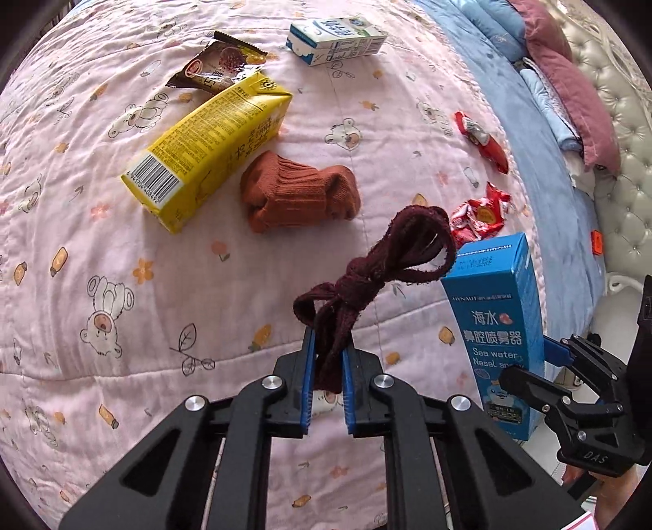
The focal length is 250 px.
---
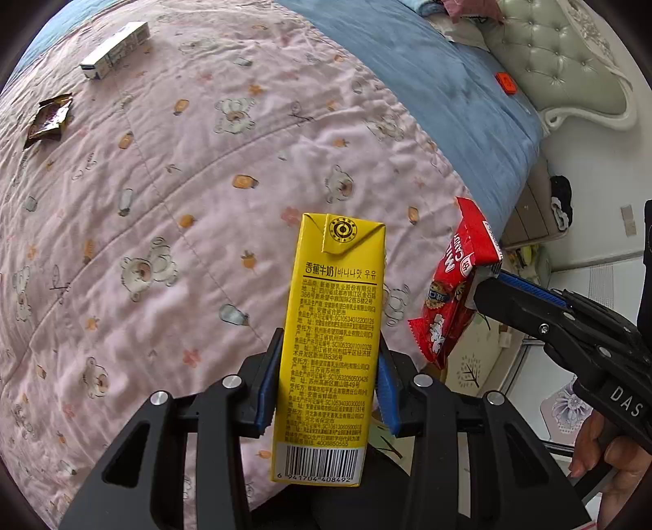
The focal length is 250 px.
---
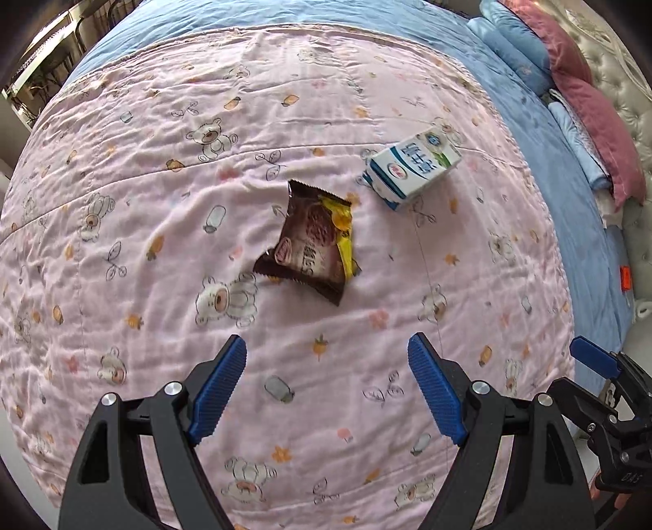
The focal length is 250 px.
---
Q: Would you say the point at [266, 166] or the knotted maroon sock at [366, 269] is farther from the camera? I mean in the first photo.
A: the point at [266, 166]
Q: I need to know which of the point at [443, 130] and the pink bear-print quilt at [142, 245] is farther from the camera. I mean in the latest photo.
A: the point at [443, 130]
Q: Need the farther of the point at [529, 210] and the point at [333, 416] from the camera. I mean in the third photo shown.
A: the point at [529, 210]
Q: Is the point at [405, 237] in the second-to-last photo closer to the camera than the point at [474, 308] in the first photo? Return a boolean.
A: false
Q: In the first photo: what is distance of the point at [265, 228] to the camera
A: approximately 156 mm
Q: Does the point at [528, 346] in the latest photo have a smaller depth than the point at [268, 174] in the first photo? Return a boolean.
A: false
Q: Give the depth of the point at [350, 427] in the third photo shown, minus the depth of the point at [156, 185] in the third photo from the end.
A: 86 mm
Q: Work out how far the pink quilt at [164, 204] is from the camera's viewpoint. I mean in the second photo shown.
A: approximately 188 mm
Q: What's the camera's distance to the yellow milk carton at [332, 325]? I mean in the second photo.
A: approximately 94 mm
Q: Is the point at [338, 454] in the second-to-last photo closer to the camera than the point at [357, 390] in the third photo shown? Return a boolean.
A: true
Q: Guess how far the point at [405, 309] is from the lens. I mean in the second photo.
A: approximately 259 mm
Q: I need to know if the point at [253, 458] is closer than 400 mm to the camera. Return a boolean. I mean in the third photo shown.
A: true
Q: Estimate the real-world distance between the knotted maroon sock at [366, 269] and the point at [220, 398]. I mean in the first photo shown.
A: approximately 140 mm
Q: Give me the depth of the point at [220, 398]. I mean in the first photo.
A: approximately 151 mm
